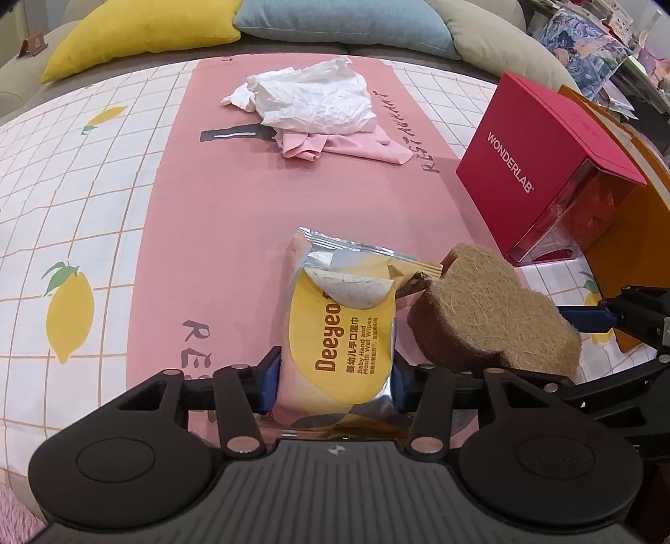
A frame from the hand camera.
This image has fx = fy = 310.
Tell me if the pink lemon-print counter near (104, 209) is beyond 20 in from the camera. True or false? false
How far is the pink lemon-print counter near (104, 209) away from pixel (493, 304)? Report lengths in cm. I get 29.1 cm.
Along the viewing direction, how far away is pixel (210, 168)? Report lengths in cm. It's about 23.5 cm away.
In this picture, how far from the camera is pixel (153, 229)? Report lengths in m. About 0.197 m from the camera.
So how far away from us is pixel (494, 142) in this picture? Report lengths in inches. It's about 8.6 in away.
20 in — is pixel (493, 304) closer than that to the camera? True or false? true
